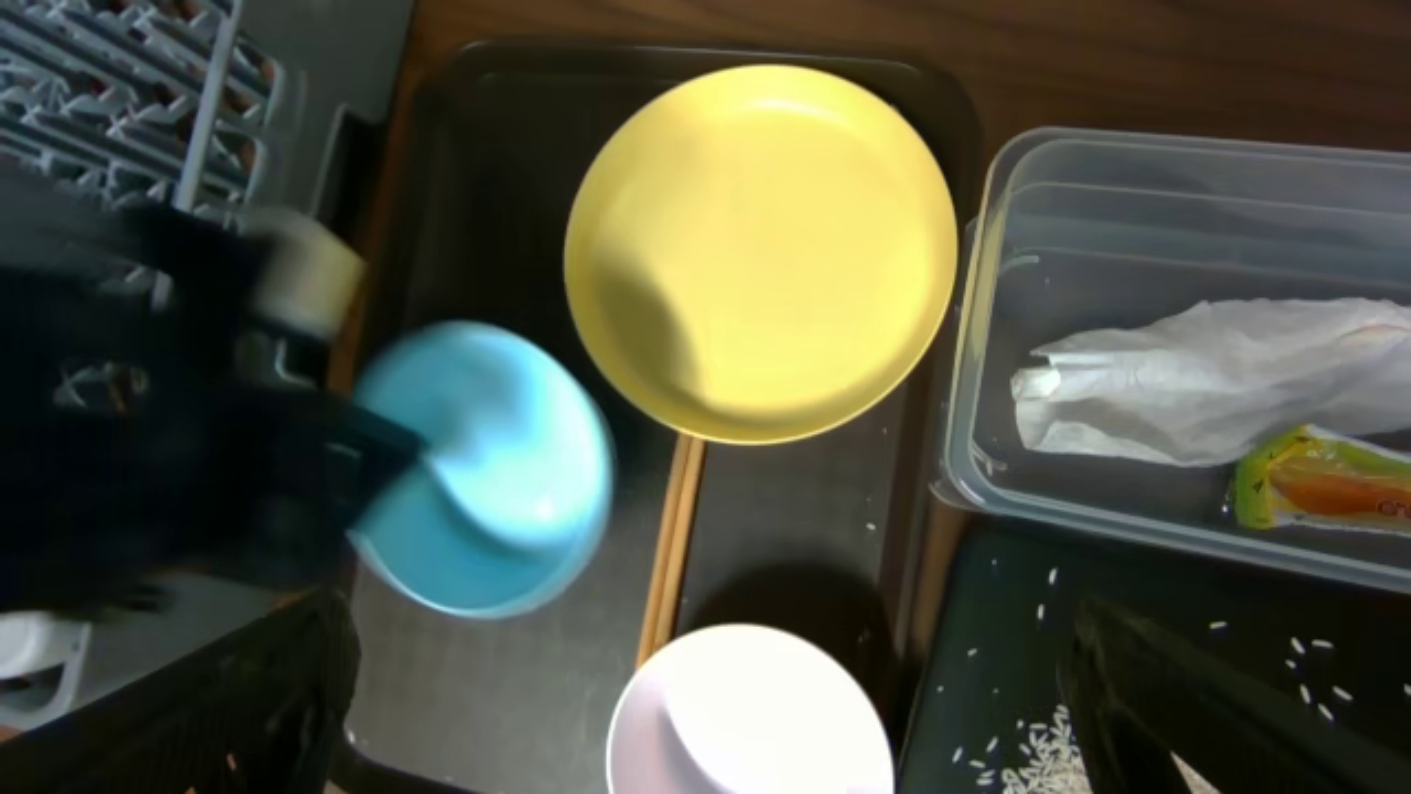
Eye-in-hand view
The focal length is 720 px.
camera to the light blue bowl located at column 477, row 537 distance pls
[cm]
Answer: 35.0 cm
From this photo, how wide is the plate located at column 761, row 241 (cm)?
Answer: 18.9 cm
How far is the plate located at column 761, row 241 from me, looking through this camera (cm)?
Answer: 36.0 cm
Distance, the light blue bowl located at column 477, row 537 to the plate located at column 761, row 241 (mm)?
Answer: 203 mm
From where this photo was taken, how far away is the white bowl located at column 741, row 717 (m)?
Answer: 0.338 m
